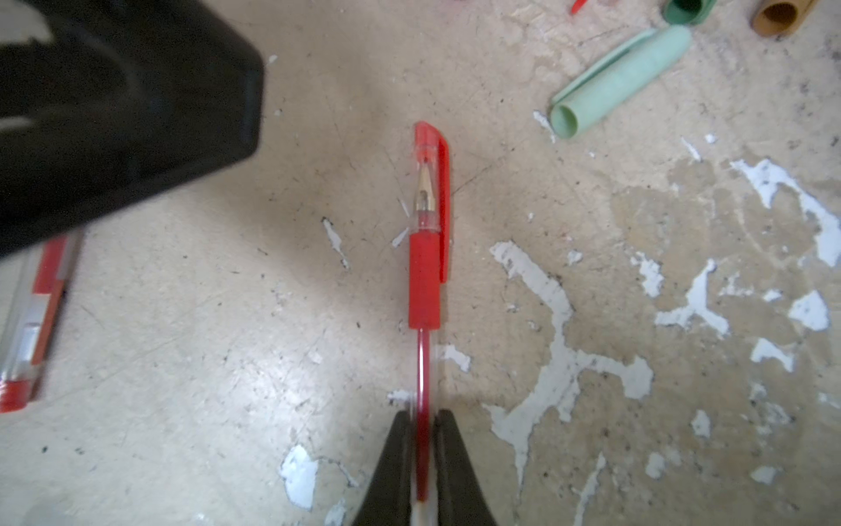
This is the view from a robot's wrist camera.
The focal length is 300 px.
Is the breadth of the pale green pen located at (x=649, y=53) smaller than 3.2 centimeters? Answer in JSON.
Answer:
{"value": true}
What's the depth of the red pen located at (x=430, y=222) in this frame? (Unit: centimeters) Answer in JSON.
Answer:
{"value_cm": 9.9}
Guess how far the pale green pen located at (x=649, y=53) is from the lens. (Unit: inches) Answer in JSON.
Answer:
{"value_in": 4.2}
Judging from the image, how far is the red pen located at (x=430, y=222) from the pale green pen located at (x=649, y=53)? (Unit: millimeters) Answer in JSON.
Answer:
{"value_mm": 97}
